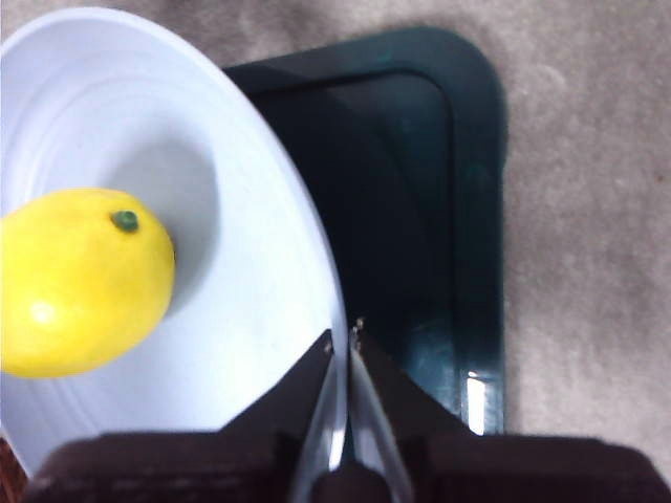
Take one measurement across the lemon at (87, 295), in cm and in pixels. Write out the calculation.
Actual size ~ 5.5 cm
Edges: (87, 189), (87, 369)
Size in the image = 369 - 189 = 180 px
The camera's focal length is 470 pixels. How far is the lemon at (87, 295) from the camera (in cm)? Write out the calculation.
Distance = focal length * actual size / size in the image = 470 * 5.5 / 180 = 14.4 cm
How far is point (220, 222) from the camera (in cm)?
16.0
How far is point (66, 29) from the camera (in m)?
0.141
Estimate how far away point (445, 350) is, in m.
0.136
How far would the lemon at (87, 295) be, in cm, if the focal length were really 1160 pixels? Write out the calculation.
Distance = focal length * actual size / size in the image = 1160 * 5.5 / 180 = 35.4 cm
